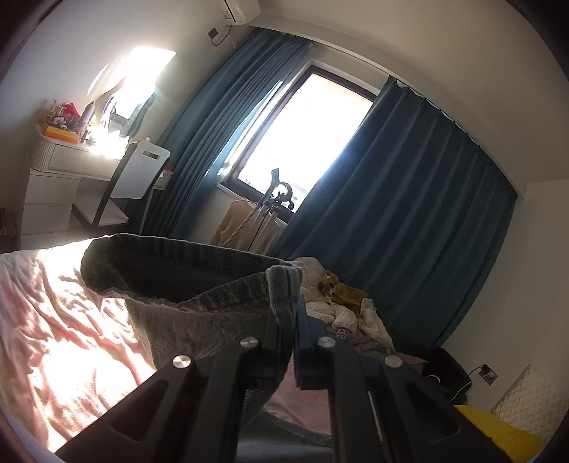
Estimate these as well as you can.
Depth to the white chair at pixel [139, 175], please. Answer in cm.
Roughly 94.4 centimeters.
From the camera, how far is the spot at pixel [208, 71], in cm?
That's 142.5 centimeters.
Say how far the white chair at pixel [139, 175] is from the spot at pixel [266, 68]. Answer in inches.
About 53.2 inches, straight-line.
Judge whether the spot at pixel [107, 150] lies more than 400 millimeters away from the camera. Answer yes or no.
Yes.
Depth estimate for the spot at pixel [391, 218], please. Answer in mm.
The depth is 1413 millimeters.
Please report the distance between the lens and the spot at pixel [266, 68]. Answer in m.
The spot at pixel [266, 68] sits about 1.397 meters away.
